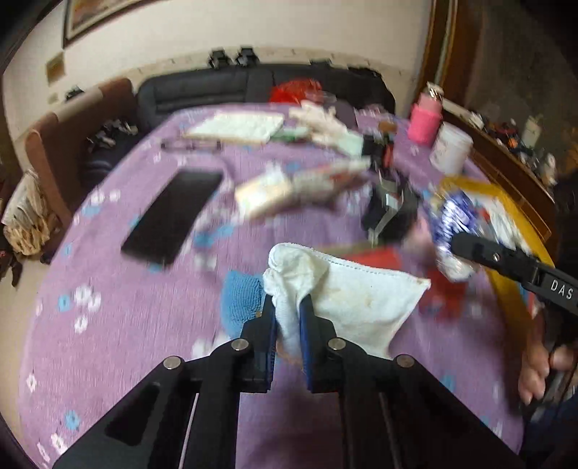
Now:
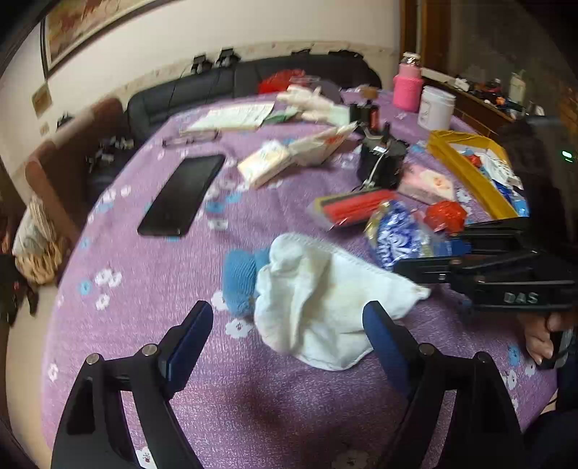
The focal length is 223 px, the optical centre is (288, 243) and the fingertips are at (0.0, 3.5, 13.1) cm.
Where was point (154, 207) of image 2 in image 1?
[141, 225]
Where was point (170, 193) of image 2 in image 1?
[159, 211]
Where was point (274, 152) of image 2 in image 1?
[277, 186]
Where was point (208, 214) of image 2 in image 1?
[196, 248]
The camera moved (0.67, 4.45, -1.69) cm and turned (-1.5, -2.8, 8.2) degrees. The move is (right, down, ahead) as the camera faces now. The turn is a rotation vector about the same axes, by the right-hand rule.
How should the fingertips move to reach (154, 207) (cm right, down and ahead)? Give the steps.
Same point in image 1: (141, 225)
Lens distortion: too large to triangulate
Estimated depth ≈ 25.2 cm
Right of the camera ≈ -17.5 cm
Down from the camera ≈ -4.6 cm
Offset = (right, down, depth) − fingertips = (-17.5, -4.6, 25.2) − (0.0, 3.5, 13.1) = (-17.5, -8.1, 12.1) cm
Between the fingers? no
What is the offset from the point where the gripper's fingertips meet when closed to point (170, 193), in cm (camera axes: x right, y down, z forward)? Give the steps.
Same point in image 1: (159, 211)
Lens distortion: too large to triangulate
Estimated depth ≈ 26.8 cm
Right of the camera ≈ -16.1 cm
Down from the camera ≈ -6.8 cm
Offset = (right, down, depth) − fingertips = (-16.1, -6.8, 26.8) − (0.0, 3.5, 13.1) = (-16.1, -10.3, 13.7) cm
Between the fingers? no
